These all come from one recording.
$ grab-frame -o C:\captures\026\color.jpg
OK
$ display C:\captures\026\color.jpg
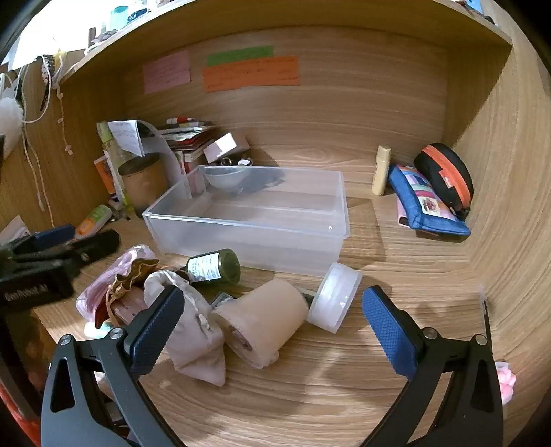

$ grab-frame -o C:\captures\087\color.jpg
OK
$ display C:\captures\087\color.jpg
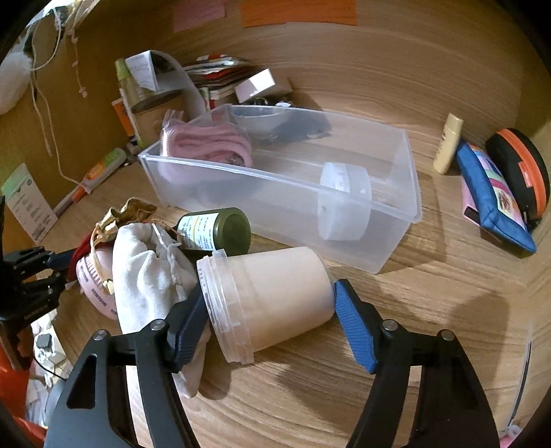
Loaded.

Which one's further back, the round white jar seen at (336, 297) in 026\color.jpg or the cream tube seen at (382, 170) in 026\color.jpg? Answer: The cream tube.
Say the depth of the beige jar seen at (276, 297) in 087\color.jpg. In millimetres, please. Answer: 97 mm.
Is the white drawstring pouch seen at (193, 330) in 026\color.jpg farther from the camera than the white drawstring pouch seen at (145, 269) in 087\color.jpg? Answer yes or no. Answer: Yes.
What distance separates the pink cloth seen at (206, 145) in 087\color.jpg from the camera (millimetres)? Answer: 229 mm.
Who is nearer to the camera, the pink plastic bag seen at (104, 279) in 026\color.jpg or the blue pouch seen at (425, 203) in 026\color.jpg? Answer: The pink plastic bag.
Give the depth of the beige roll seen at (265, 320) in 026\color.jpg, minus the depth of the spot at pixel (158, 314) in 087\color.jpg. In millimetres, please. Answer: 68 mm.
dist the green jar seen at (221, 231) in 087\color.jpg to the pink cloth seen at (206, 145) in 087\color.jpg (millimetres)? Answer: 138 mm.
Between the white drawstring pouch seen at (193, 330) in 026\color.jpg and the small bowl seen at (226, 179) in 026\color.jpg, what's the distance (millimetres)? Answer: 288 mm.
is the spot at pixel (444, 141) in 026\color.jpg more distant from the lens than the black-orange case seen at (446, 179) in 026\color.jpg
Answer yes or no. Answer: Yes.
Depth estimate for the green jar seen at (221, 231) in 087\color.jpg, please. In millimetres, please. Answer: 144 mm.
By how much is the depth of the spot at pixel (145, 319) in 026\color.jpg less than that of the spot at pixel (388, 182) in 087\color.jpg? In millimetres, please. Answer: 171 mm.
